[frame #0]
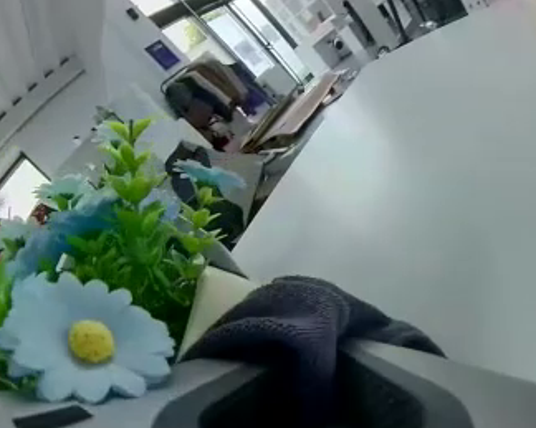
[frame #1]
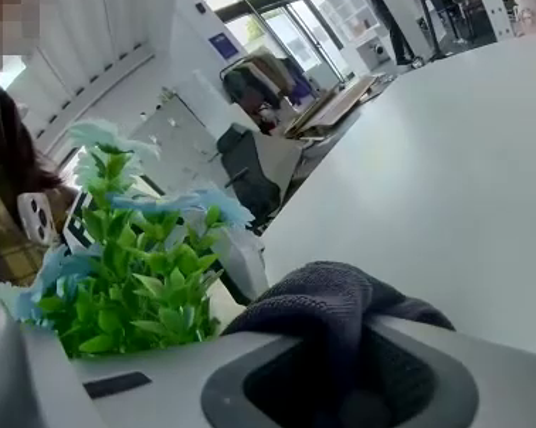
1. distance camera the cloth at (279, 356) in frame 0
About 0.08 metres.
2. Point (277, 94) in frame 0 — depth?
About 4.09 metres.
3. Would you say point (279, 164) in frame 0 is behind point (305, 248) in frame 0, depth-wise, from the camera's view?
Yes.
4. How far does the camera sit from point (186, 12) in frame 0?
About 3.80 metres.
